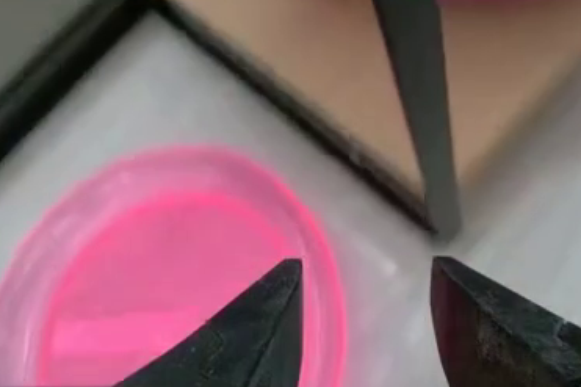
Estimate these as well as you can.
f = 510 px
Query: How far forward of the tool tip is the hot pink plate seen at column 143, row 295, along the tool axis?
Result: That'd be 3.8 in.
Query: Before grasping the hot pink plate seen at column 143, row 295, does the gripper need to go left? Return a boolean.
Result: True
